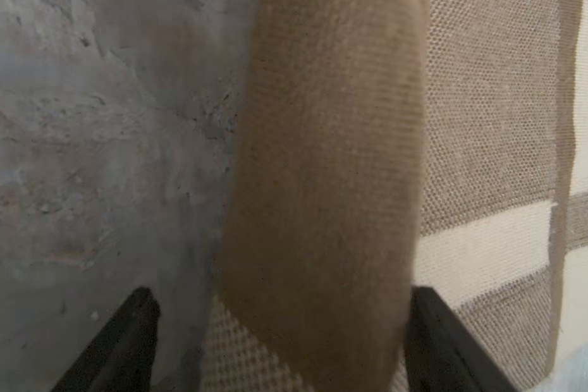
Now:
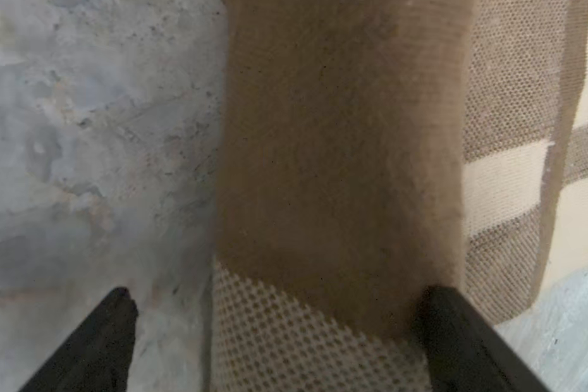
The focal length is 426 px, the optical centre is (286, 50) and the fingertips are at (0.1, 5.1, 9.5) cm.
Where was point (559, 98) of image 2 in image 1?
[557, 163]
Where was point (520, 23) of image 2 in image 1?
[523, 92]
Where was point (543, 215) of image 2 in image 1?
[552, 277]
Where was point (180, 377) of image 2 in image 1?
out of view
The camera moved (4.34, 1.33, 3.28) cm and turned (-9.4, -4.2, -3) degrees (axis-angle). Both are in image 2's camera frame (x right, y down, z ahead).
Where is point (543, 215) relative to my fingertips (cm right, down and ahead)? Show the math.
Match in image 1: (552, 277)
Lens distortion: small, but non-square pixels can throw off triangulation
Estimated depth ≈ 21.5 cm
Right of the camera ≈ 13.0 cm
Down from the camera ≈ 7.8 cm
From the fingertips = (right, down, depth) − fingertips = (13.0, 7.8, 21.5) − (0.1, 5.1, 9.5) = (12.9, 2.7, 12.0) cm
Is that point where the fingertips would close? no
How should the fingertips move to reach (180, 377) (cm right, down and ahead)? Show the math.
Match in image 1: out of view, so can't triangulate
Estimated depth ≈ 12.2 cm
Right of the camera ≈ -3.0 cm
Down from the camera ≈ 8.7 cm
From the fingertips = (right, down, depth) − fingertips = (-3.0, 8.7, 12.2) − (0.1, 5.1, 9.5) = (-3.1, 3.6, 2.7) cm
Is that point where the fingertips would close? no
